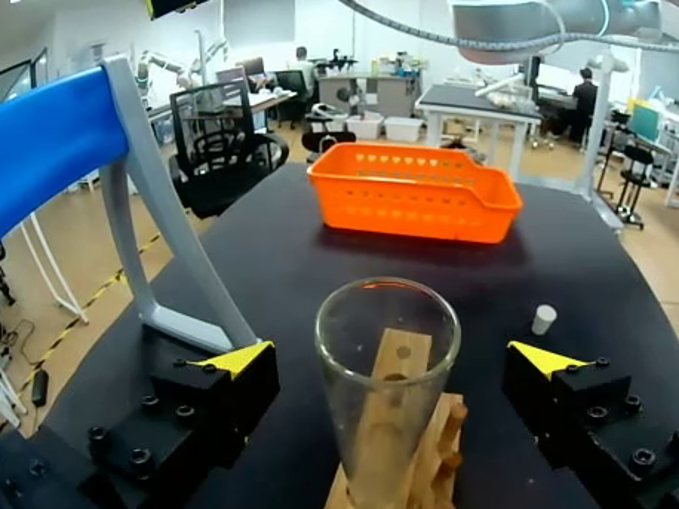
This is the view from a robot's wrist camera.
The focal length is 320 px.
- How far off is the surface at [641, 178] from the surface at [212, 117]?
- Close to 3.03 m.
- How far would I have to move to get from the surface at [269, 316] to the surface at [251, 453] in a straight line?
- They're about 0.15 m apart.
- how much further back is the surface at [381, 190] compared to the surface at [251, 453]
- Depth difference is 0.19 m.
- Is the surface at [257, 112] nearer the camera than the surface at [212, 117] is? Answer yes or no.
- No
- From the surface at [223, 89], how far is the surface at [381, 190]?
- Straight line: 1.51 m.
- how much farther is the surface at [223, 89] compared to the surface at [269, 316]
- Something like 1.13 m.
